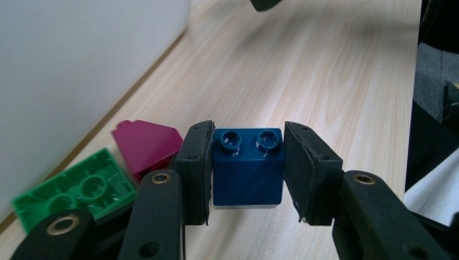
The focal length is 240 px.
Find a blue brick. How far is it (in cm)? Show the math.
Pixel: (249, 154)
Endpoints: (248, 129), (248, 204)
Apparent span = 204 - 129 = 75 px
True span ≈ 3.1 cm
Distance from the camera = focal length × true span / apparent span = 240 × 3.1 / 75 = 9.9 cm
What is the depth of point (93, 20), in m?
0.108
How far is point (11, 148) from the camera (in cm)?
10.2
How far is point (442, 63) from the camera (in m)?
1.256
